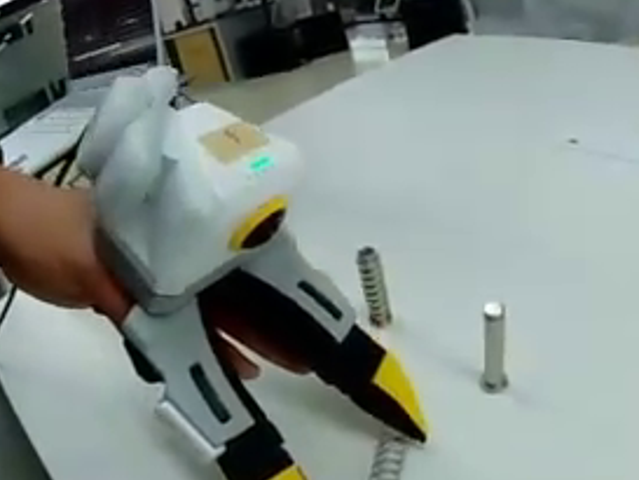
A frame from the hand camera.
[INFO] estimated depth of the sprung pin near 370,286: 31.6 centimeters
